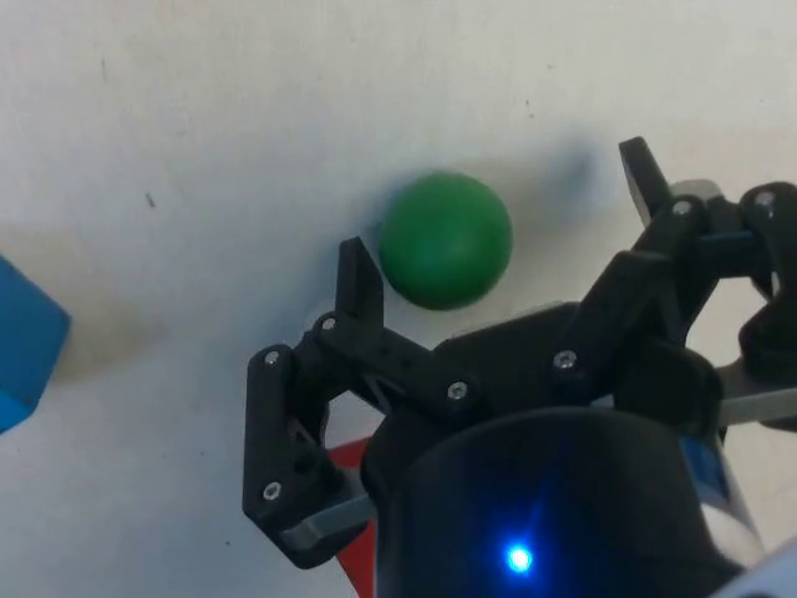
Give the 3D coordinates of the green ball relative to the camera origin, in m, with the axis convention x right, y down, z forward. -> (0.013, -0.024, 0.225)
